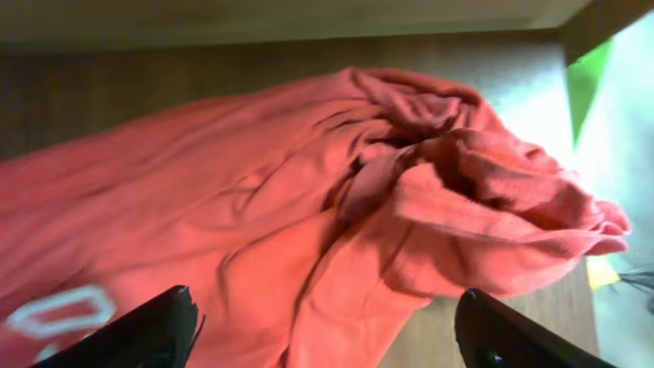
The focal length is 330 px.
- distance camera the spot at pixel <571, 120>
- 253mm from the camera.
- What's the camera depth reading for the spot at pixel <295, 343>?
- The depth is 217mm.
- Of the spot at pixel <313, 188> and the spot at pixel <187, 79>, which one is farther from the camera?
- That would be the spot at pixel <187, 79>.
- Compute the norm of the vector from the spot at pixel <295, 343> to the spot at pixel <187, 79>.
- It's about 207mm.
